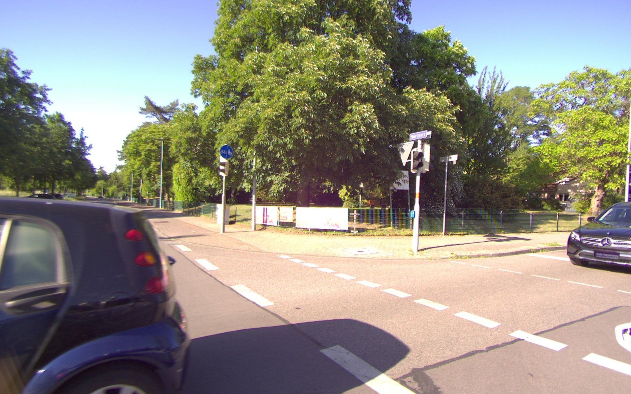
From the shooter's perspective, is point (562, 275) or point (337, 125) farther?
point (337, 125)

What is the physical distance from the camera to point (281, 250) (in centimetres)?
935

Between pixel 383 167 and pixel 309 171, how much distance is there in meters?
3.08

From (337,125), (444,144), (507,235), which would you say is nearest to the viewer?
(337,125)

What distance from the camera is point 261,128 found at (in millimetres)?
10745

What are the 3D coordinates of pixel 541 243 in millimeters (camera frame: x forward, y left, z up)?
(11069, -7650, -1442)

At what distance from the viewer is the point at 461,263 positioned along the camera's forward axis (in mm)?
7764

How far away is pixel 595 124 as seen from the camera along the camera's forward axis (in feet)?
75.8

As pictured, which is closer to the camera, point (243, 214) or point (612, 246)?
point (612, 246)

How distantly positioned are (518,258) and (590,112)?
63.7ft

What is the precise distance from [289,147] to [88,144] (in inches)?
2715

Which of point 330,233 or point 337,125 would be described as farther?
point 330,233

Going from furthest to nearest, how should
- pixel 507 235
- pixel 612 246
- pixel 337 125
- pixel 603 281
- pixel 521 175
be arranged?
pixel 521 175 > pixel 507 235 > pixel 337 125 > pixel 612 246 > pixel 603 281

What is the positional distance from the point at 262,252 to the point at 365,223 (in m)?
5.98

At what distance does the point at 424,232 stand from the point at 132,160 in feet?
155

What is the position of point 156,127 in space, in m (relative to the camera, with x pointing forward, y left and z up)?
(48.83, 24.36, 10.49)

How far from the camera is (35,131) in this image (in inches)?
1281

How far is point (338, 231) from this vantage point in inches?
497

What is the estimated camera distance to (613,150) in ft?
73.5

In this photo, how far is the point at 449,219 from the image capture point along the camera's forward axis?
15.9 metres

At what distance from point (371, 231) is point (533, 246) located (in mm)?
5382

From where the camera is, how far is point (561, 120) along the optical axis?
2308 cm

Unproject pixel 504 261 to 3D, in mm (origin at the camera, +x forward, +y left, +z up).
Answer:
(8125, -4694, -1490)
